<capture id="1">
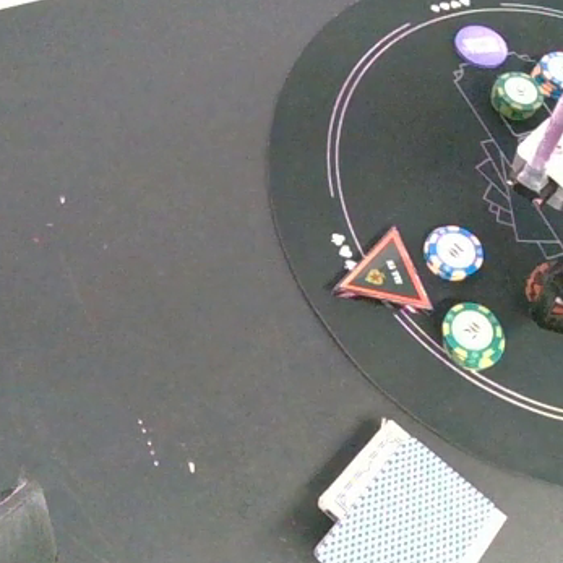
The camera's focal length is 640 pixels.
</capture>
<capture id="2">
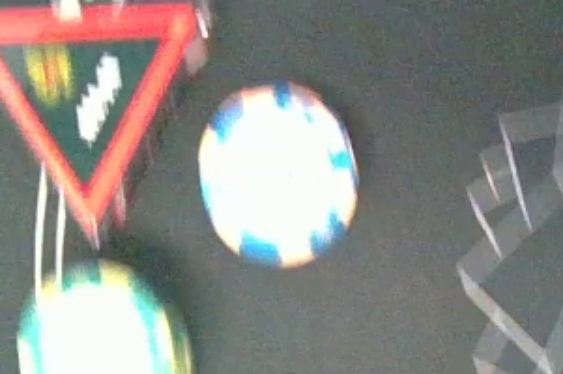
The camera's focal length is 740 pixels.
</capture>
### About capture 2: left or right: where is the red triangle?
left

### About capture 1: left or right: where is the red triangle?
right

